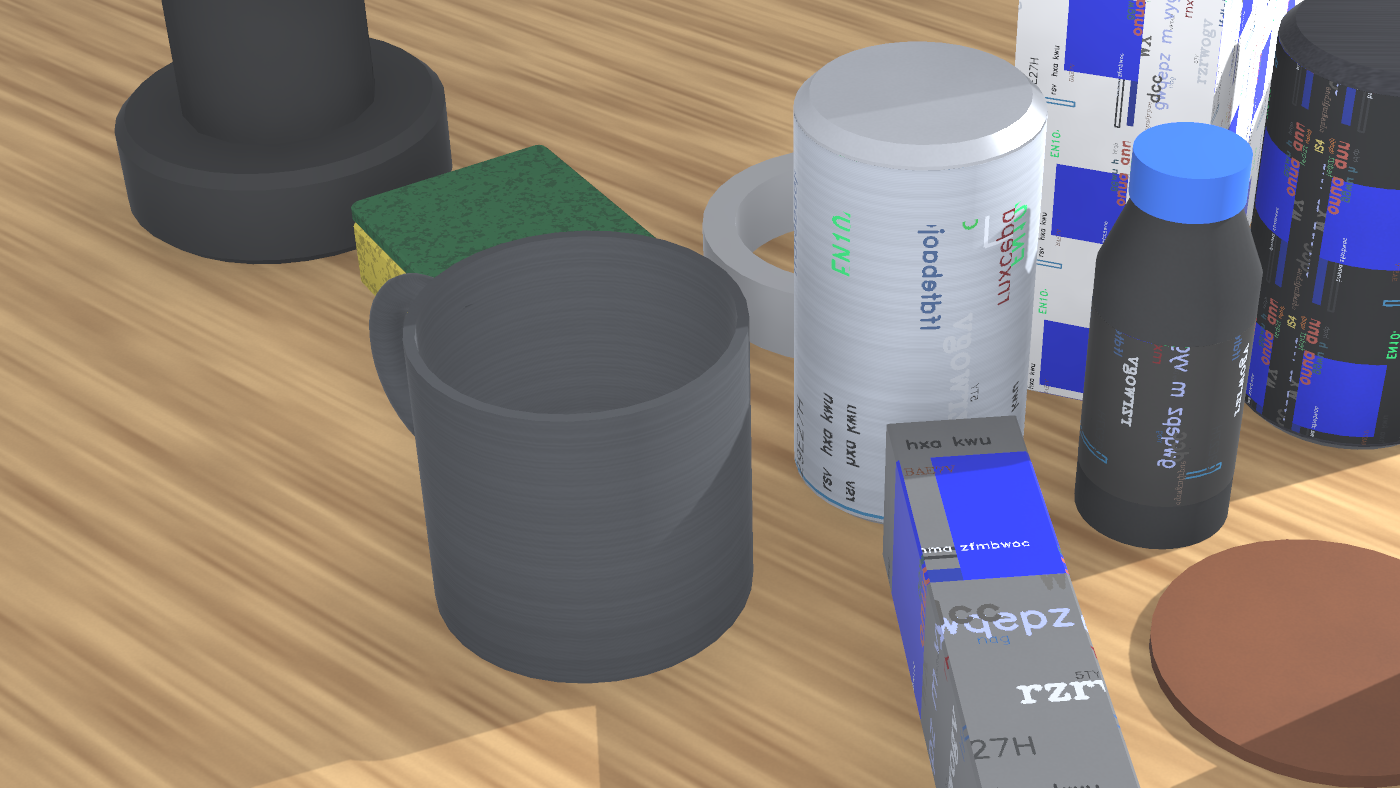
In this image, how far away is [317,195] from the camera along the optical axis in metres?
0.720

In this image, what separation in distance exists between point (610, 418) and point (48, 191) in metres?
0.350

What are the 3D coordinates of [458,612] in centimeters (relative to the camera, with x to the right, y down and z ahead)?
(-6.3, 5.7, 56.9)

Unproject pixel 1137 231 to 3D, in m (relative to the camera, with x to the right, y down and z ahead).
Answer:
(0.112, -0.042, 0.557)

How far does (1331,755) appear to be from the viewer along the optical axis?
52.8 cm

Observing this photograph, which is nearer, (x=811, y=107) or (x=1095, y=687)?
(x=1095, y=687)

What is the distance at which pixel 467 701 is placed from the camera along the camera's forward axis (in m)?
0.558

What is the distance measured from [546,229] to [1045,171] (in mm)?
164

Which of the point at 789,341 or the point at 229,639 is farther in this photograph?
the point at 789,341

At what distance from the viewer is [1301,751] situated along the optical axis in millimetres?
530

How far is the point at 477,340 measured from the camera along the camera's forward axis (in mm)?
587

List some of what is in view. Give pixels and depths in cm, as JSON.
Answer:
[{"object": "mug", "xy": [582, 495], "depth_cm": 52.7}]

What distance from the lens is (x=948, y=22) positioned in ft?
2.868

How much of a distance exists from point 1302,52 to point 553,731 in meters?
0.268

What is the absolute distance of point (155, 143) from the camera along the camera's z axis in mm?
735

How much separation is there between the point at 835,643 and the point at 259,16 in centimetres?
29.2

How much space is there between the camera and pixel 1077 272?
2.078 feet

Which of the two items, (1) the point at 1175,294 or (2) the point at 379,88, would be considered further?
(2) the point at 379,88
